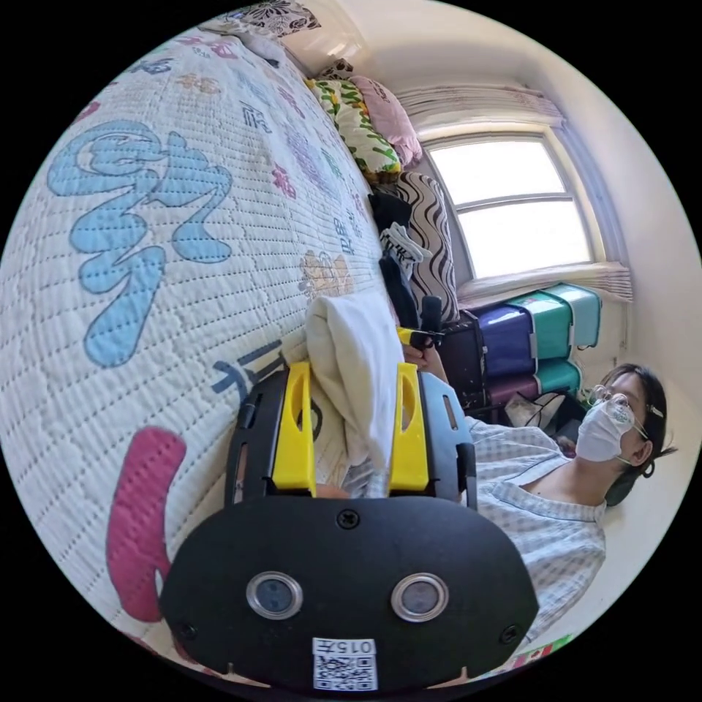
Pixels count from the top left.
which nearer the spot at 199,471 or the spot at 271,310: The spot at 199,471
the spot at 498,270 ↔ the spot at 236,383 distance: 2193 millimeters
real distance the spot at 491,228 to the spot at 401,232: 1529 millimeters
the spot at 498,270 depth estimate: 1541 millimeters
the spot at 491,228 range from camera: 1456 millimeters
